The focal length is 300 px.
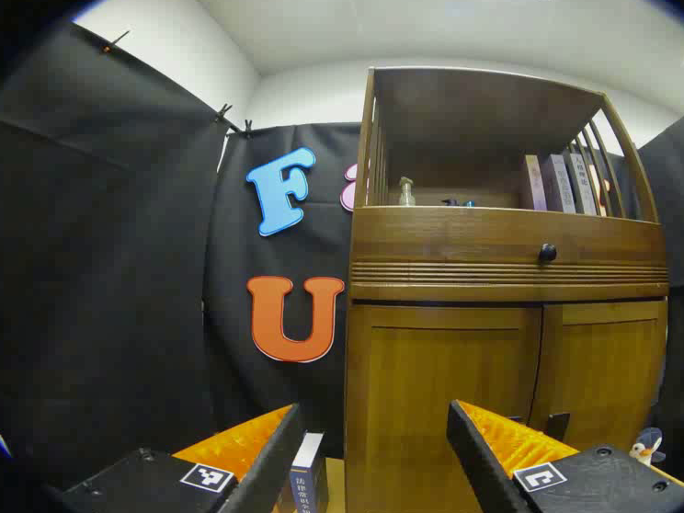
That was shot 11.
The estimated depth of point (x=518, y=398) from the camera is 310 mm.
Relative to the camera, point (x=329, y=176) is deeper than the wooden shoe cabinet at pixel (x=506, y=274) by 616 mm.
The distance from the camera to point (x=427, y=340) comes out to 354 mm.
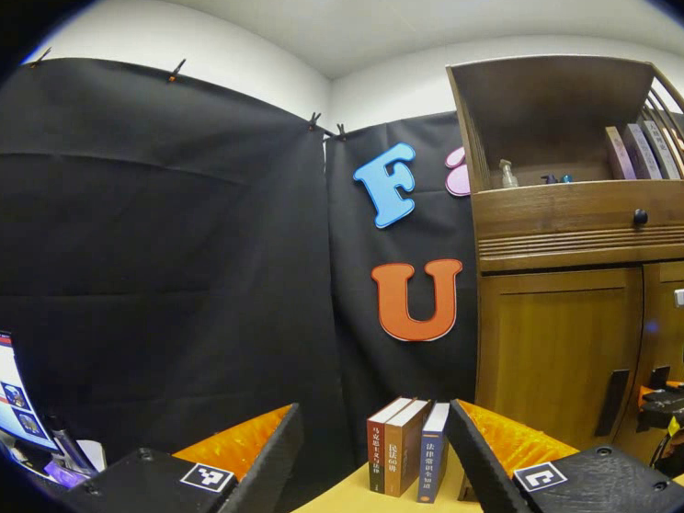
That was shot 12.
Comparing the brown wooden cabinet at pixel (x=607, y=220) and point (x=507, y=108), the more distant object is point (x=507, y=108).
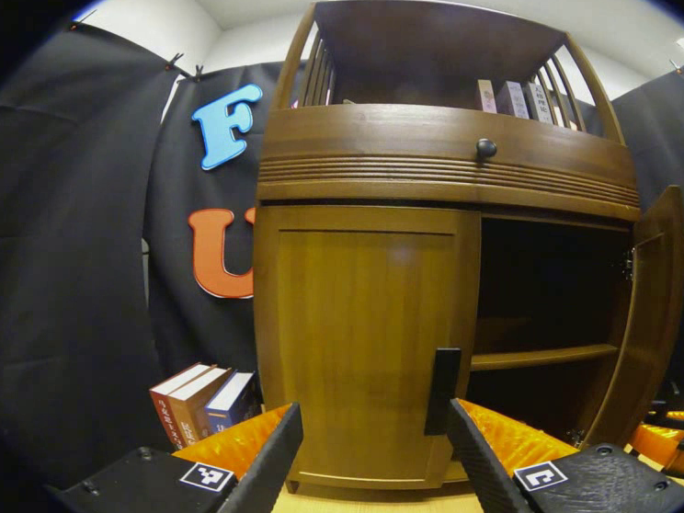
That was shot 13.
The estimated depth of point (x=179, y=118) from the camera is 806 mm.
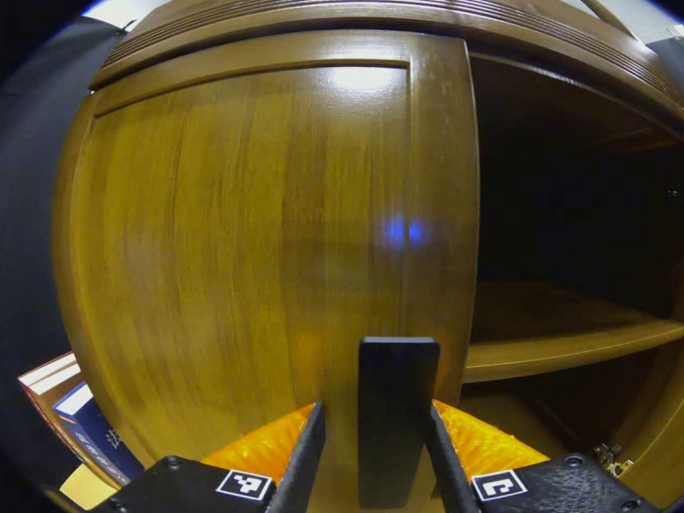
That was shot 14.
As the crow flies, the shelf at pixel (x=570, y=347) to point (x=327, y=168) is 194 mm.
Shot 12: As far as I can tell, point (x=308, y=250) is 980 mm from the camera.
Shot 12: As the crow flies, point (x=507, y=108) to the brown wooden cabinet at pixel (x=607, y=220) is 515 mm.
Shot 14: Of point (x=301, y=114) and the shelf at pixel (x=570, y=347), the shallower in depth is point (x=301, y=114).
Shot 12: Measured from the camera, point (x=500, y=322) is 385 mm away.
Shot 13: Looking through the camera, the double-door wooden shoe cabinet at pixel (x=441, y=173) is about 314 mm away.
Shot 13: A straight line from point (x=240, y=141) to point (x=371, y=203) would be 692 mm long.
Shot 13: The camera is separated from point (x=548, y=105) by 471 mm.
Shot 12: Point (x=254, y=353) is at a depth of 765 mm.
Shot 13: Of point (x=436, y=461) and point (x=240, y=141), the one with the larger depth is point (x=240, y=141).
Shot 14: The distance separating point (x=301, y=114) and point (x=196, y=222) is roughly 76 mm.
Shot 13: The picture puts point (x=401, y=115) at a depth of 325 mm.
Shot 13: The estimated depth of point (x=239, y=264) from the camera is 789 mm.
